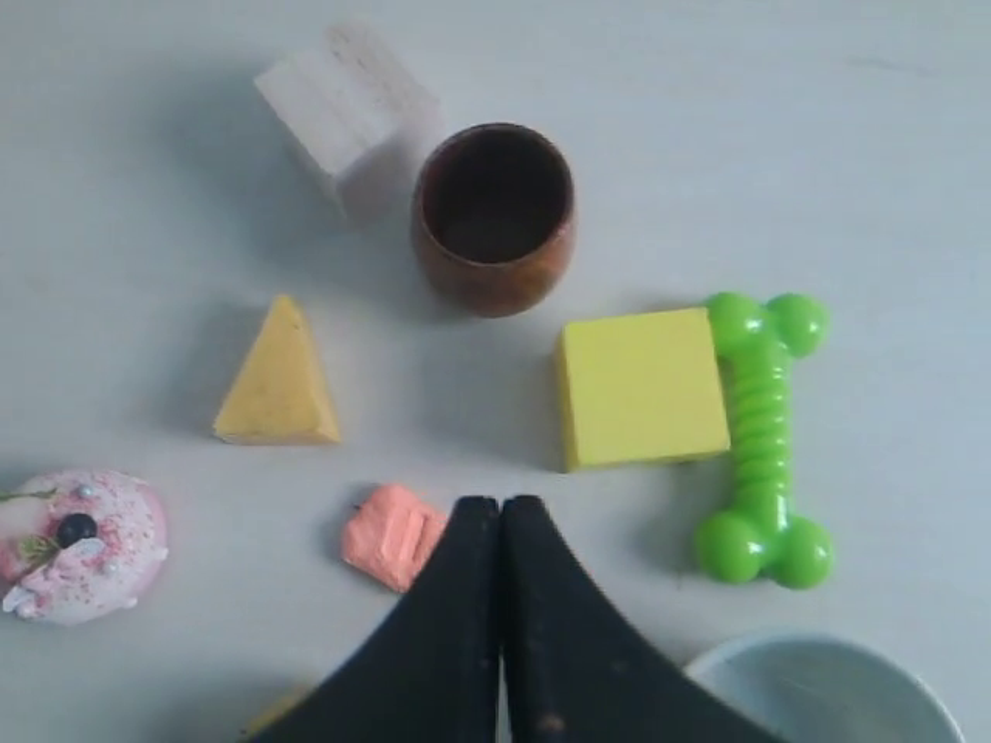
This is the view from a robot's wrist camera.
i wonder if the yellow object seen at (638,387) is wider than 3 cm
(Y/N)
Y
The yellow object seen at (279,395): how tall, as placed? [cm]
3.2 cm
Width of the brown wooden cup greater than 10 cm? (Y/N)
N
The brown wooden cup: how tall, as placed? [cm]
9.0 cm
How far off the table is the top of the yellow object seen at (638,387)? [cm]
5.9 cm
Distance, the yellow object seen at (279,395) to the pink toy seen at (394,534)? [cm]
8.2 cm
